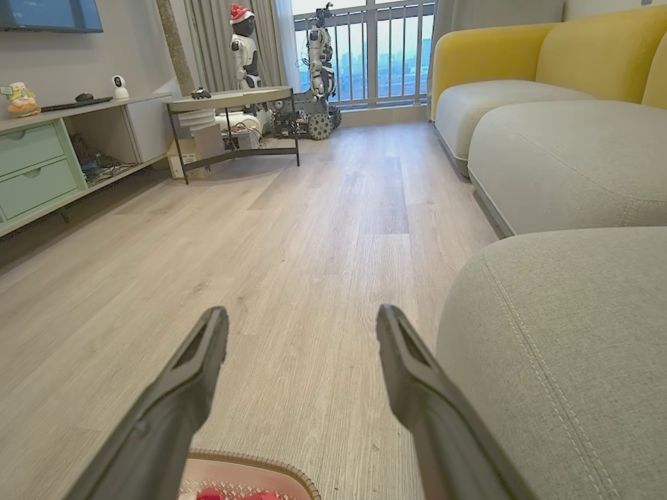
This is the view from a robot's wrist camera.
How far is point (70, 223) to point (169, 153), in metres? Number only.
0.74

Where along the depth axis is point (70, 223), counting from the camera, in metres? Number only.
1.84

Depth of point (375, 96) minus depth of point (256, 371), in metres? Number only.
3.01

